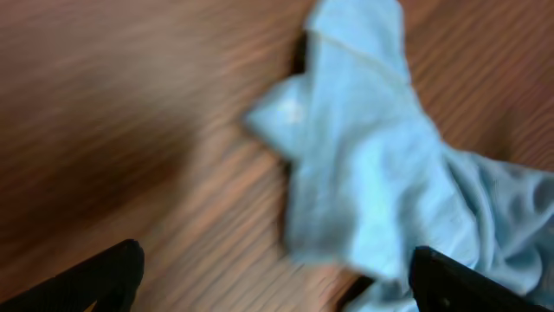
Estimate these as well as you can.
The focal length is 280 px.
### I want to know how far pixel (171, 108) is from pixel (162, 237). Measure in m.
~0.057 m

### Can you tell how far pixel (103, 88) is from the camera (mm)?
I'd say 112 mm.

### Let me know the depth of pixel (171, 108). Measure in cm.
I'd say 12.3 cm.

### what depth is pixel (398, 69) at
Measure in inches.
The camera is 6.2 in from pixel (398, 69).

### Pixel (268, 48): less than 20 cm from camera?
yes

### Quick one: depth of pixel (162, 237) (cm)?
Roughly 12.5 cm.

